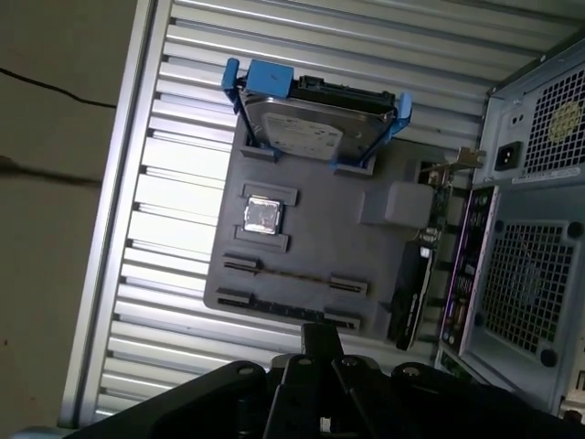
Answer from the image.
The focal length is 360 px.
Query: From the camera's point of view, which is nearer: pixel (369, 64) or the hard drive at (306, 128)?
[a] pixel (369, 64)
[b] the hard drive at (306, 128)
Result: [b] the hard drive at (306, 128)
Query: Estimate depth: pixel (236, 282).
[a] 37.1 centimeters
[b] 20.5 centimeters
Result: [a] 37.1 centimeters
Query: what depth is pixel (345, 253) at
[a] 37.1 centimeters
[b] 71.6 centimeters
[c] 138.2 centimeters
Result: [a] 37.1 centimeters
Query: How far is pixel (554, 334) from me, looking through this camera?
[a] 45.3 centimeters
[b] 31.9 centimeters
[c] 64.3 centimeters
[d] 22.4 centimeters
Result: [d] 22.4 centimeters
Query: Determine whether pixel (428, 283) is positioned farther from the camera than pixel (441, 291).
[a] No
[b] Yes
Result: [a] No
